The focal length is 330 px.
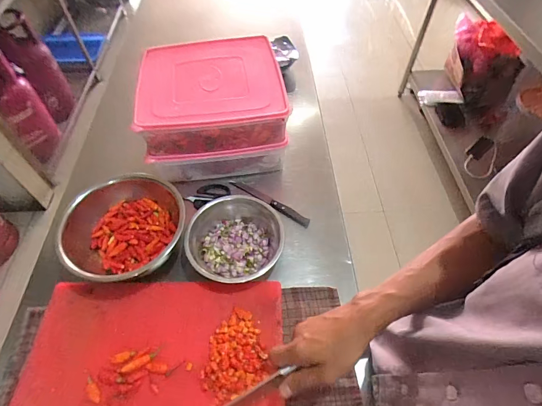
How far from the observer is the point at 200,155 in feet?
2.20

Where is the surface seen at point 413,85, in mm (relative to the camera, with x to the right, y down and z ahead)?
(951, -779, 2200)

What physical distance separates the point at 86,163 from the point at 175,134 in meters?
0.41

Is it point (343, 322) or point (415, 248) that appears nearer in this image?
point (343, 322)

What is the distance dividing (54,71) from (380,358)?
7.754ft

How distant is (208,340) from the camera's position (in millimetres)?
520

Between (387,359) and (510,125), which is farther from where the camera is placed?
(510,125)

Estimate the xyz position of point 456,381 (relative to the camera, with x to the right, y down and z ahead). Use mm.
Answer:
(165, 158, 293)

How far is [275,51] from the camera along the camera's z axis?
95.7 centimetres

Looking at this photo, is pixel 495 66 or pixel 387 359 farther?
pixel 495 66

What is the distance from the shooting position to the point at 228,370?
0.49 metres

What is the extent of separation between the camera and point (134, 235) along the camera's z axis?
629 millimetres

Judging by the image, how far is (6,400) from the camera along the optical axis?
0.49 metres

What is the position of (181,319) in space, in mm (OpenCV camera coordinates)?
(-145, 189, 535)

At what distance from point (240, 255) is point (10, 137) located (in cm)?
156.0

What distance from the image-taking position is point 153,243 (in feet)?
2.06

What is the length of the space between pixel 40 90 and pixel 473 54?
8.132 ft

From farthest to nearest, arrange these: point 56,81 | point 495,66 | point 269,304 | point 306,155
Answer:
point 56,81 > point 495,66 > point 306,155 > point 269,304

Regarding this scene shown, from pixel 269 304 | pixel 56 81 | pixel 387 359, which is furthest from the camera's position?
pixel 56 81

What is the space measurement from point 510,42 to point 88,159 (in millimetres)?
1927

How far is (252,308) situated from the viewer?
1.792 ft

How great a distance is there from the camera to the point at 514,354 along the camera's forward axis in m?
0.23

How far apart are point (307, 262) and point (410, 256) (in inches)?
63.71
